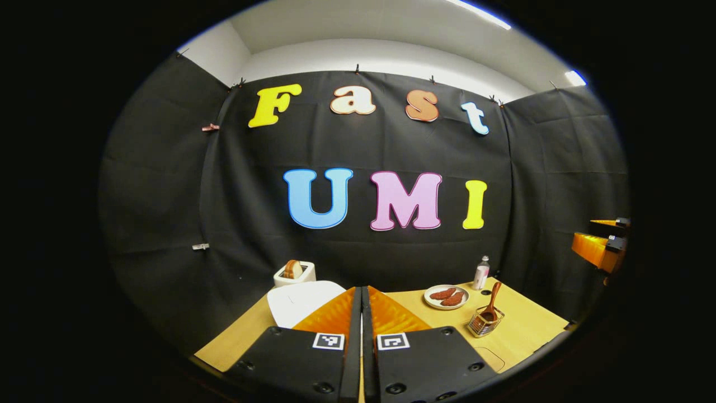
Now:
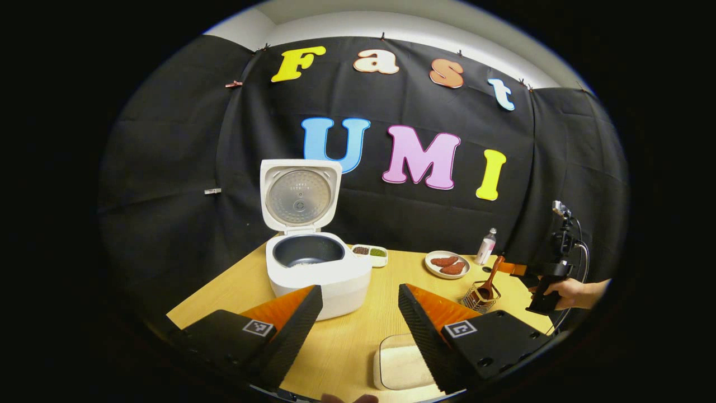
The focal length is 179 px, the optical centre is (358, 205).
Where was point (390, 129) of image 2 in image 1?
[373, 176]
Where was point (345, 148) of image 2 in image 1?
[331, 200]
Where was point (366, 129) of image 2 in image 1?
[349, 179]
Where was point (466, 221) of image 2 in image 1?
[457, 253]
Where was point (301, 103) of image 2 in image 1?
[280, 153]
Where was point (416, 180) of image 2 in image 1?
[404, 224]
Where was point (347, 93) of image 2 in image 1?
[327, 140]
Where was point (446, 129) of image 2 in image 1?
[426, 168]
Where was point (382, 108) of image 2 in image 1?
[362, 152]
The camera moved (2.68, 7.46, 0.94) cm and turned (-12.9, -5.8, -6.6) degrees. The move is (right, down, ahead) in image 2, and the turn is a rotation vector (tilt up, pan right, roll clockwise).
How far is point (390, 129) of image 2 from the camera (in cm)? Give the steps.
Match in image 1: (373, 176)
Lens distortion: too large to triangulate
Depth by eye ≈ 72.3 cm
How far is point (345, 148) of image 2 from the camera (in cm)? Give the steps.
Match in image 1: (331, 200)
Lens distortion: too large to triangulate
Depth by eye ≈ 76.3 cm
